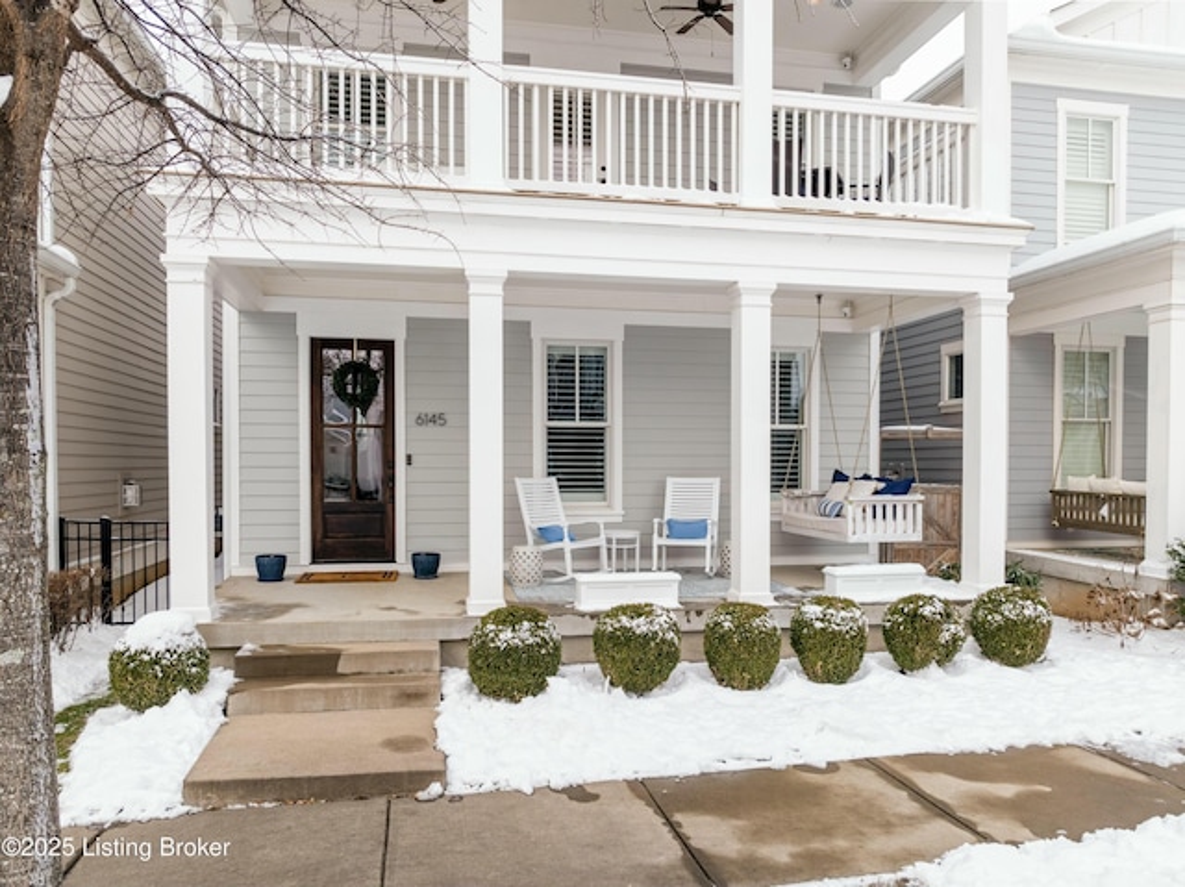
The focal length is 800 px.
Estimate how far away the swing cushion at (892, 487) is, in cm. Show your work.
Edge pixels: (878, 488), (912, 487)
Physical span ≈ 31.6 cm
Span in pixels = √((912 - 878)² + (488 - 487)²) = 34 px
Distance = focal length · physical span / span in pixels = 800 · 31.6 / 34 = 743.5 cm
